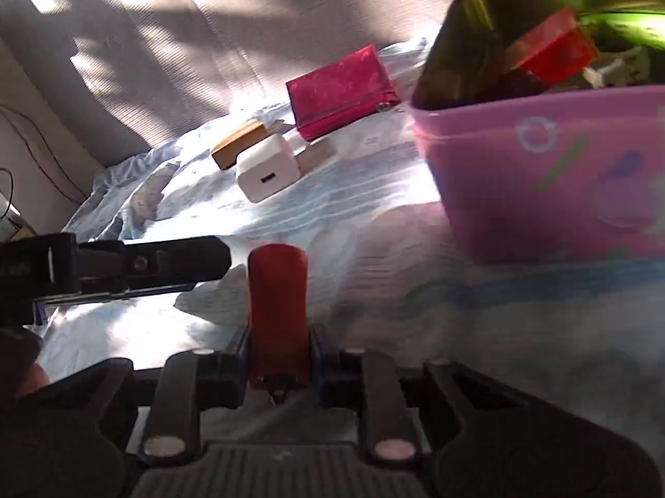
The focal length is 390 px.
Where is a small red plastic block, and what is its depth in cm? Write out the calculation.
Position in the image: (278, 310)
Edges: (278, 243), (279, 390)
Size in pixels = √((279 − 278)² + (390 − 243)²) = 147 px
True size ≈ 4.9 cm
Distance = focal length × true size / size in pixels = 390 × 4.9 / 147 = 13.0 cm
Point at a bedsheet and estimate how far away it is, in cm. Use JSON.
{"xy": [523, 351], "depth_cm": 11.4}
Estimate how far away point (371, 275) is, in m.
0.184
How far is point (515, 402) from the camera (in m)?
0.065
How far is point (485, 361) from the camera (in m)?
0.121
